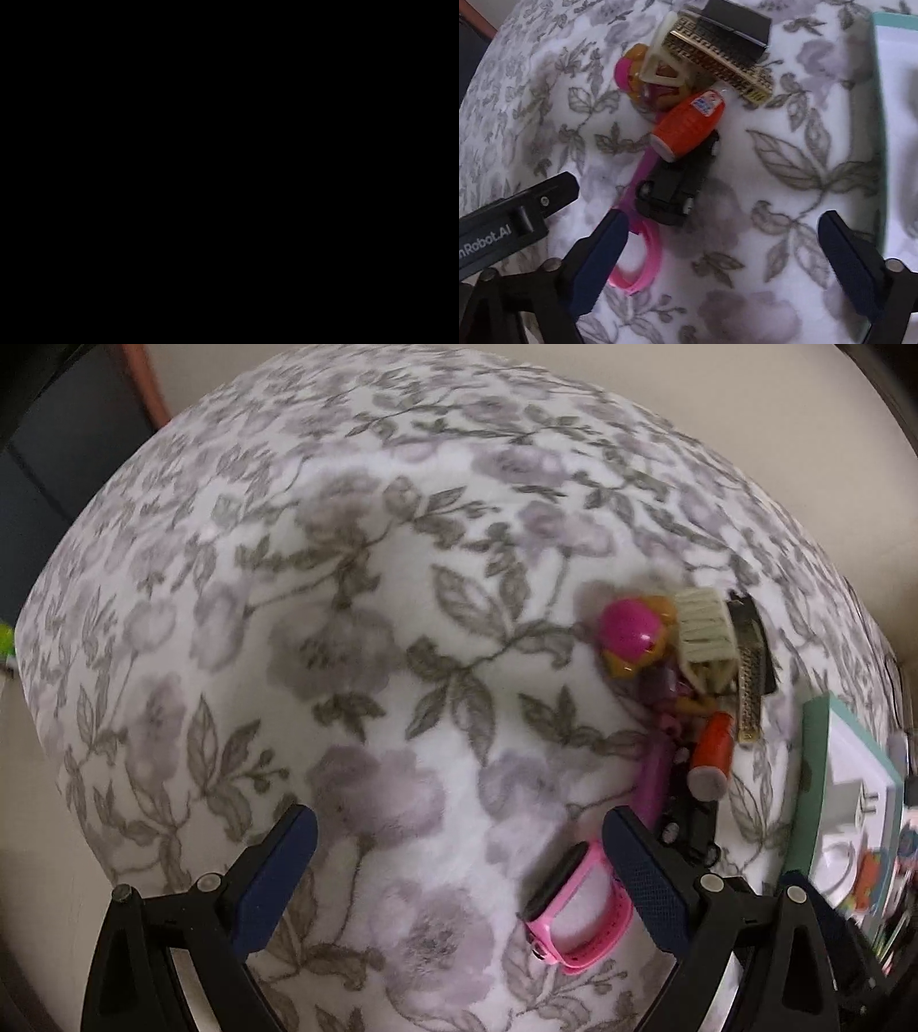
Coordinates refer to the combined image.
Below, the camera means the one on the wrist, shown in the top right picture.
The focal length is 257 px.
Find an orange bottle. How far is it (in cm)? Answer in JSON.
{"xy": [689, 124], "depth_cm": 15.2}
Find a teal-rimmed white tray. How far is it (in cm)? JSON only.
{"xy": [904, 46], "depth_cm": 15.8}
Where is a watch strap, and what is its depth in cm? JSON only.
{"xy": [641, 258], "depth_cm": 16.5}
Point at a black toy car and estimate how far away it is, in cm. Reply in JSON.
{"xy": [675, 183], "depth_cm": 14.5}
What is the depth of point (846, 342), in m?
0.109
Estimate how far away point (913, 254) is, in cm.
11.4
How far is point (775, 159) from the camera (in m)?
0.164
